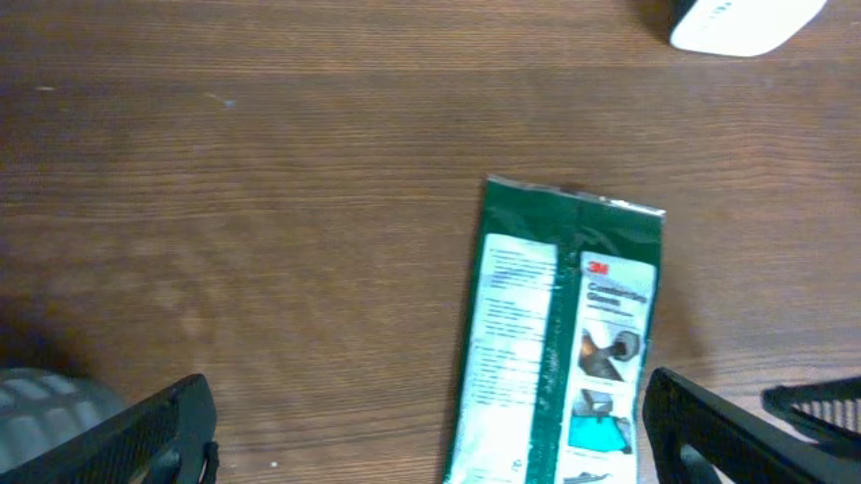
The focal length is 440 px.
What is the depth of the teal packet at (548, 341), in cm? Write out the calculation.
True size ≈ 13.0 cm
Endpoints: (467, 330), (645, 355)
Size in the image = √((645 - 467)² + (355 - 330)²) = 180 px
Depth = focal length × true size / size in the image = 440 × 13.0 / 180 = 31.8 cm
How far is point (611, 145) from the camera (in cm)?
34.7
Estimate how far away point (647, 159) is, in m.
0.349
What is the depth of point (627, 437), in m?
0.297
